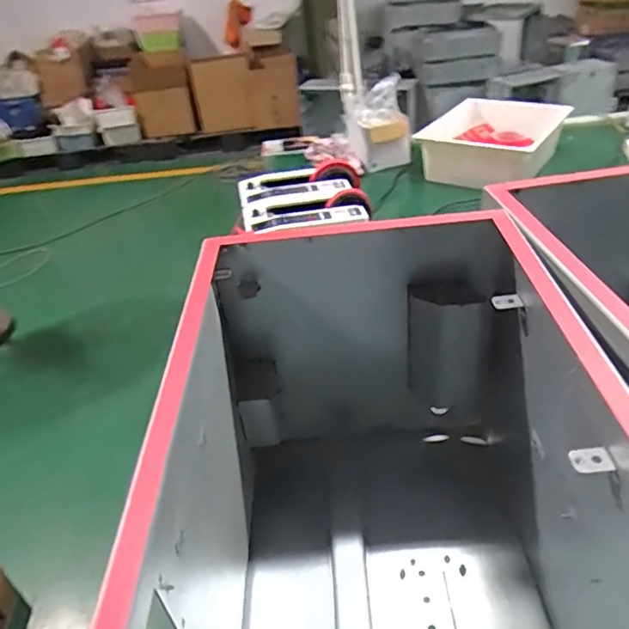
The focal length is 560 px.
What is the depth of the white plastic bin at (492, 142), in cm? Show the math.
Endpoints: (413, 138), (556, 149)
True size ≈ 36.1 cm
Apparent size = √((556 − 413)² + (149 − 138)²) = 143 px
Distance from the camera = focal length × true size ÷ apparent size = 560 × 36.1 ÷ 143 = 141.4 cm
